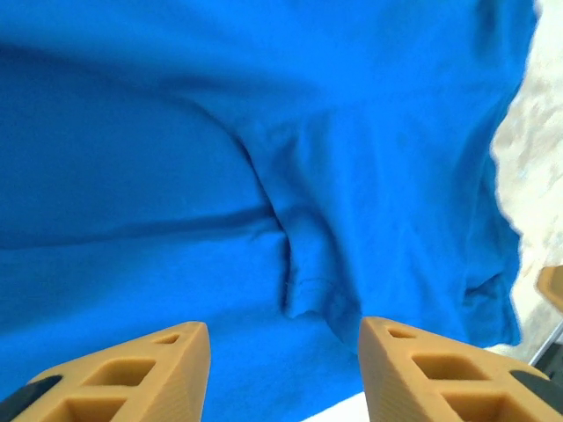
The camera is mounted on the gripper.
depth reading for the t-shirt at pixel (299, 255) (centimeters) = 17
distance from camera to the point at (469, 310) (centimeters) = 25
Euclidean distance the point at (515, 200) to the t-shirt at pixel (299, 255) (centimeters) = 26
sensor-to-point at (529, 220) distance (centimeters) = 34
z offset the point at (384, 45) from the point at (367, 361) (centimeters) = 11
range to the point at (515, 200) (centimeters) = 32
